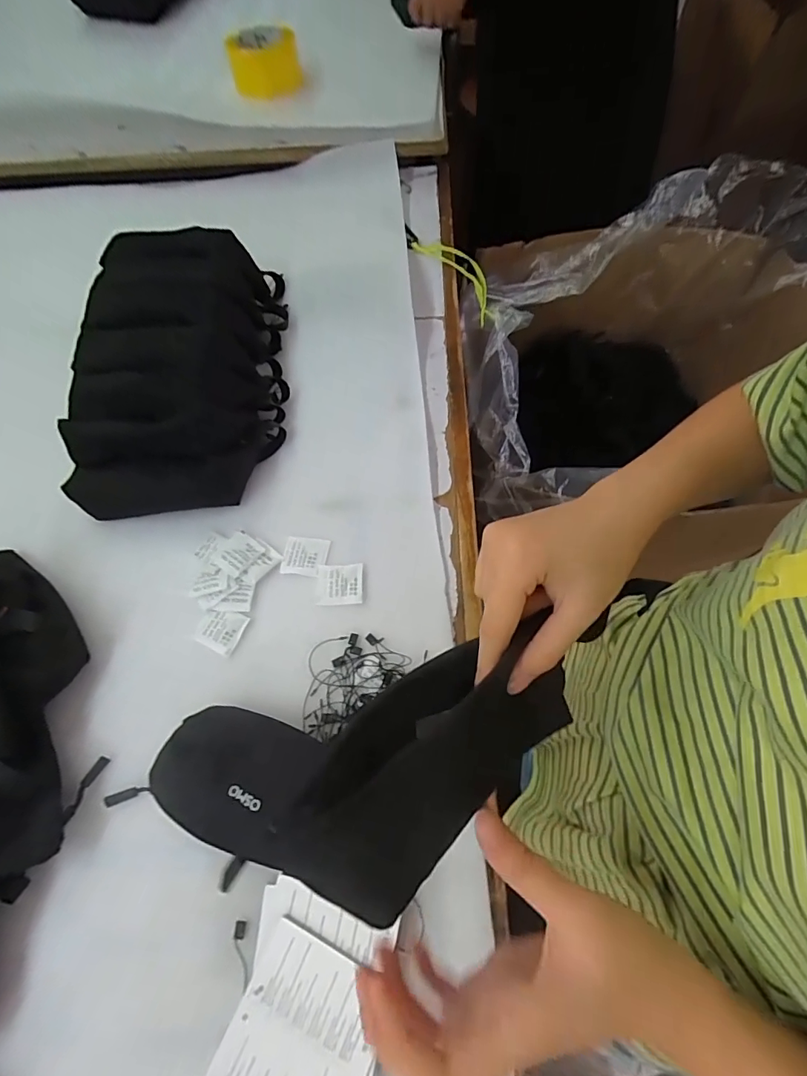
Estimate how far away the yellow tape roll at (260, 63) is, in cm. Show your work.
Edge pixels: (256, 26), (273, 100)
Actual span ≈ 11.7 cm
Span in the image = √((273 − 256)² + (100 − 26)²) = 76 px
Focal length ≈ 470 px
Depth = focal length × actual span ÷ span in the image = 470 × 11.7 ÷ 76 = 72.4 cm
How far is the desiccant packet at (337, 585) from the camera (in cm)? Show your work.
Edge pixels: (316, 585), (363, 585)
Actual span ≈ 4.5 cm
Span in the image = 363 − 316 = 47 px
Depth = focal length × actual span ÷ span in the image = 470 × 4.5 ÷ 47 = 45.0 cm
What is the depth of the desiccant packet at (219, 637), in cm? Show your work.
Edge pixels: (242, 613), (220, 655)
Actual span ≈ 4.4 cm
Span in the image = √((242 − 220)² + (655 − 613)²) = 47 px
Depth = focal length × actual span ÷ span in the image = 470 × 4.4 ÷ 47 = 44.0 cm
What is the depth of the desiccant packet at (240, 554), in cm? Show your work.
Edge pixels: (219, 540), (260, 563)
Actual span ≈ 4.6 cm
Span in the image = √((260 − 219)² + (563 − 540)²) = 47 px
Depth = focal length × actual span ÷ span in the image = 470 × 4.6 ÷ 47 = 46.0 cm
